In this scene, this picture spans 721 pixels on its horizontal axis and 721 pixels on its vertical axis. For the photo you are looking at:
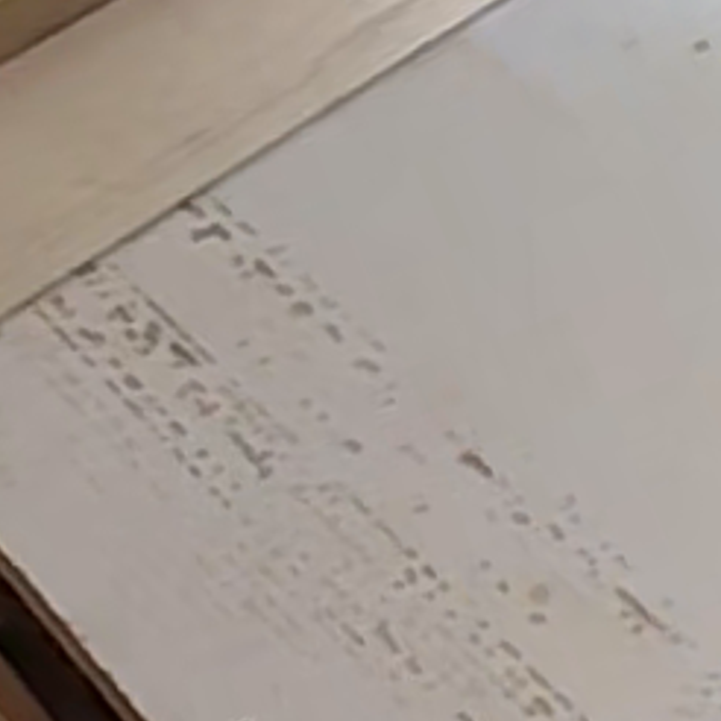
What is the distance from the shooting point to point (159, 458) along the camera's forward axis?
678 mm

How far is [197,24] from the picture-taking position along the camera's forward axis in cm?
81.1

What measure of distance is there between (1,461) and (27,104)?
0.191 meters

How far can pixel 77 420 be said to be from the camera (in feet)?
2.257

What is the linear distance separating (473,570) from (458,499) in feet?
0.097

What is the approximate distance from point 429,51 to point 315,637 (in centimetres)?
29.6

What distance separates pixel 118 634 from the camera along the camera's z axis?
2.086ft

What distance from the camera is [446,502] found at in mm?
668

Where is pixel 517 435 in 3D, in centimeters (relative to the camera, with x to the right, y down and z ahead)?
(5.9, 2.8, 68.2)

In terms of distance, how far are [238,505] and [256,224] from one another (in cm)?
13.8

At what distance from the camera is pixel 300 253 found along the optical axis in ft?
2.423

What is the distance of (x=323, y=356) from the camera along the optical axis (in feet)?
2.335

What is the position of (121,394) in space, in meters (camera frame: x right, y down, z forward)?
(-0.094, 0.013, 0.695)

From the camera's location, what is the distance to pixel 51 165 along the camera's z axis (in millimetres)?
759

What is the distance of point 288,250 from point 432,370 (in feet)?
0.279

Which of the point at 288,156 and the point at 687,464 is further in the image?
the point at 288,156

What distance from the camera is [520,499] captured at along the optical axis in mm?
668

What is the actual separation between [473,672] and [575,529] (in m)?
0.070

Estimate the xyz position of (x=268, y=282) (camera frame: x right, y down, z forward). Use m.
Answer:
(-0.038, -0.032, 0.730)
